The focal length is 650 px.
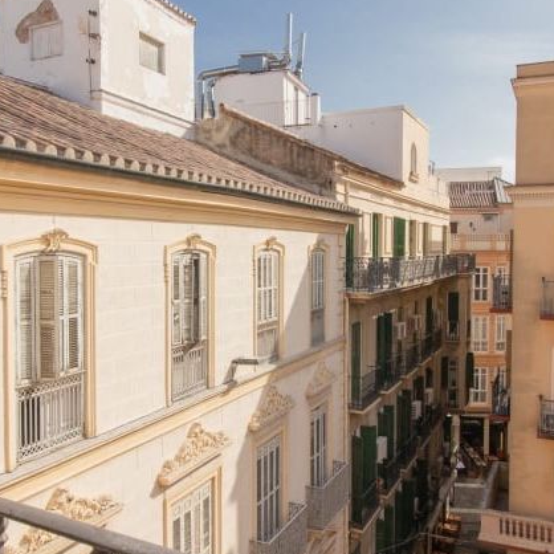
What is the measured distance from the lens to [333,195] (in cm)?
1411

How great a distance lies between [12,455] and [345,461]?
379 inches

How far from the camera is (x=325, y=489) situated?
12.5 meters

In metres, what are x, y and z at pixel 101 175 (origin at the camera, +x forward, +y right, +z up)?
(6.56, -1.80, 1.04)

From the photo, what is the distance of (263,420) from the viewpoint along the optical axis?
34.3ft

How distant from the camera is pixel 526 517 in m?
14.2

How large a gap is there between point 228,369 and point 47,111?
4.40m

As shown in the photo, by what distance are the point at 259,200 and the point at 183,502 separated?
4.52 m

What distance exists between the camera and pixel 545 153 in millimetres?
13824

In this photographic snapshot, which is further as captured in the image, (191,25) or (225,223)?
(191,25)

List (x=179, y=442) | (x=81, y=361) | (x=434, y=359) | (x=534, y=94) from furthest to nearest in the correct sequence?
(x=434, y=359), (x=534, y=94), (x=179, y=442), (x=81, y=361)

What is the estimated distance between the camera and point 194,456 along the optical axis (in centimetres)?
851

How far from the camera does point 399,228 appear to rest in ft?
61.3

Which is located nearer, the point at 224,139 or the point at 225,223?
the point at 225,223

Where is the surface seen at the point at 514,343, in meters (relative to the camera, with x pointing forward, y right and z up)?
(14.28, 5.17, -1.45)

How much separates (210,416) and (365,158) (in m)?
11.7

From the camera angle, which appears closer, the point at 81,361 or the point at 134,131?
the point at 81,361

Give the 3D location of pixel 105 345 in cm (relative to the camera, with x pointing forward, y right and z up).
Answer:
(687, -184, -73)

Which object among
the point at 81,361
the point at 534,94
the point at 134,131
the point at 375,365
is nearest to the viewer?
the point at 81,361

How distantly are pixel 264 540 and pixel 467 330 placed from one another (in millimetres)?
20054

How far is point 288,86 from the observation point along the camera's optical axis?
748 inches

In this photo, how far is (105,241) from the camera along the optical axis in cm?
683

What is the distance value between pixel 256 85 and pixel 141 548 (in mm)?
18711
